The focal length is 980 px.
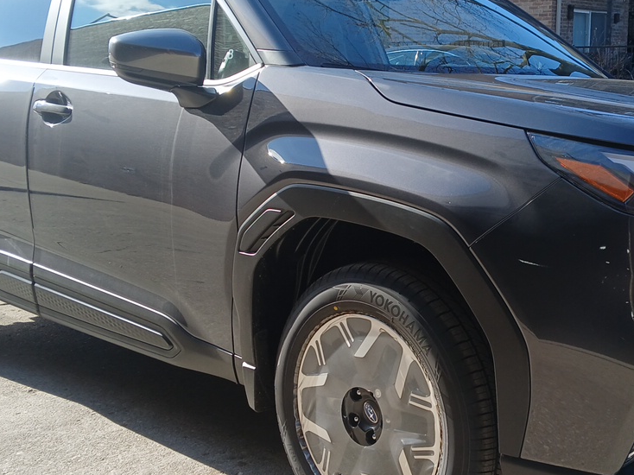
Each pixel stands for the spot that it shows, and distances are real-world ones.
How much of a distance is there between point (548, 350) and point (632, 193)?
413mm

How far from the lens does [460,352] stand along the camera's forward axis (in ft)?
7.95

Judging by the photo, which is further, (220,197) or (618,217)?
(220,197)

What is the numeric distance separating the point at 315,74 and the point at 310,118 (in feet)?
0.50

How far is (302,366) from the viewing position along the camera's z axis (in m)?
2.86

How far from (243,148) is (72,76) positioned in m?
1.05

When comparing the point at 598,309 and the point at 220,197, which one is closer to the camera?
the point at 598,309

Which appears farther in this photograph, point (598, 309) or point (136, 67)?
point (136, 67)

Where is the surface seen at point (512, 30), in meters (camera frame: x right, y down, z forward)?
(0.77, -0.82, 3.82)

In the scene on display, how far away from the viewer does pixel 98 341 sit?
16.6 feet

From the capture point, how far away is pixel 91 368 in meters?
4.62

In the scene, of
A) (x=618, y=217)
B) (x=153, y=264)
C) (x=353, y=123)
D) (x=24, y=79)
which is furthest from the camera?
(x=24, y=79)

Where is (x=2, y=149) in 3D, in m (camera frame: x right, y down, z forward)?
(-1.22, -0.34, 3.97)

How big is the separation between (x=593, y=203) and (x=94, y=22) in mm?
2236

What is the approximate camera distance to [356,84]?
2.71 meters

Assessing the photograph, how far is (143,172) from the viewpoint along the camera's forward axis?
3.27 metres

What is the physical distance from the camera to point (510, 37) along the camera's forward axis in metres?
3.73

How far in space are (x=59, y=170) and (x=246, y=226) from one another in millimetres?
1057

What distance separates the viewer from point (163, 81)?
303cm

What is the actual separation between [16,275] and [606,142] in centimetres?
258

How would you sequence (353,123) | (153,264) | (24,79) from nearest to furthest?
(353,123) < (153,264) < (24,79)

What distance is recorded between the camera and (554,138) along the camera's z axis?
227 centimetres

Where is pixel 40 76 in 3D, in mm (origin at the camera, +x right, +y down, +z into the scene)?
(-1038, -610, 3832)
